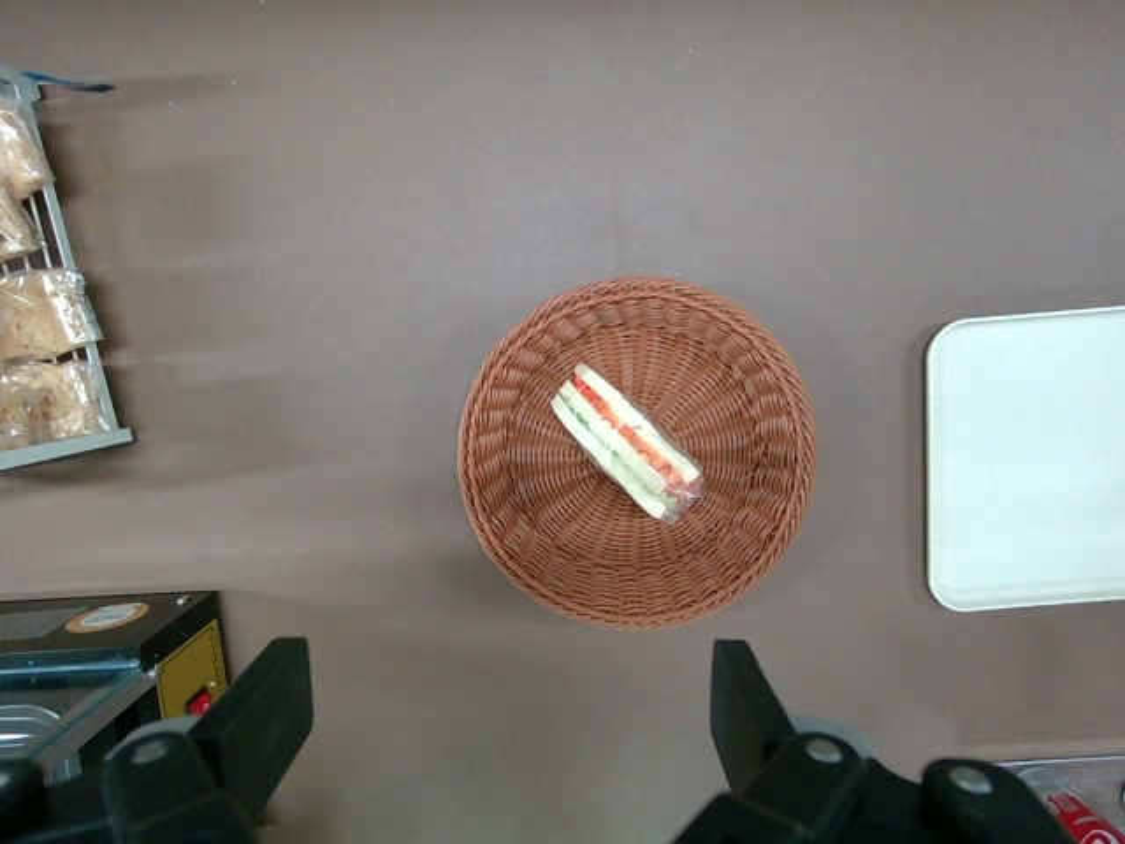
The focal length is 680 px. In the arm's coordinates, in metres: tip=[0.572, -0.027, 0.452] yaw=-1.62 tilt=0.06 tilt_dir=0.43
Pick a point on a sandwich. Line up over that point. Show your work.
Sandwich: pixel (624, 443)
Spot straight below the gripper: (564, 435)
Offset right in the image ~ 0.047 m
Offset up in the image ~ 0.002 m
Image right, in the arm's axes = (cos(yaw), sin(yaw)) = (cos(-1.62), sin(-1.62)) = (-0.049, -0.999)
Image up, in the arm's axes = (-sin(yaw), cos(yaw)) = (0.999, -0.049)
Move = offset right * image right + offset up * image up = 0.047 * (-0.049, -0.999) + 0.002 * (0.999, -0.049) = (0.000, -0.047) m
New position = tip + move = (0.572, -0.027) + (0.000, -0.047) = (0.572, -0.074) m
Distance to move = sqrt(0.000**2 + (-0.047)**2) = 0.047 m
Lined up already (within 0.02 m)? 0.047 >= 0.02, so no
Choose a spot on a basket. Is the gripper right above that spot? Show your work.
Basket: pixel (510, 510)
Spot straight below the gripper: (564, 435)
Offset right in the image ~ -0.048 m
Offset up in the image ~ -0.065 m
Image right, in the arm's axes = (cos(yaw), sin(yaw)) = (cos(-1.62), sin(-1.62)) = (-0.049, -0.999)
Image up, in the arm's axes = (-sin(yaw), cos(yaw)) = (0.999, -0.049)
Move = offset right * image right + offset up * image up = -0.048 * (-0.049, -0.999) + (-0.065) * (0.999, -0.049) = (-0.063, 0.051) m
New position = tip + move = (0.572, -0.027) + (-0.063, 0.051) = (0.509, 0.024) m
Distance to move = sqrt((-0.063)**2 + 0.051**2) = 0.081 m
Lined up (within 0.02 m)? 0.081 >= 0.02, so no
